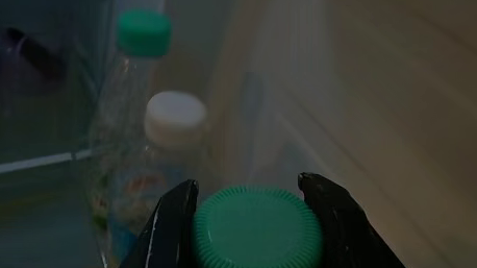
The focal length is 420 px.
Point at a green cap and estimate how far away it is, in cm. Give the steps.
Pixel: (257, 236)
Edge pixels: (195, 257), (321, 257)
Size in pixels = 321 - 195 = 126 px
Actual size ≈ 2.5 cm
Depth = focal length × actual size / size in pixels = 420 × 2.5 / 126 = 8.3 cm
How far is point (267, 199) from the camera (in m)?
0.094
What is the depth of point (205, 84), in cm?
33.6
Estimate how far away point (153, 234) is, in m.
0.082
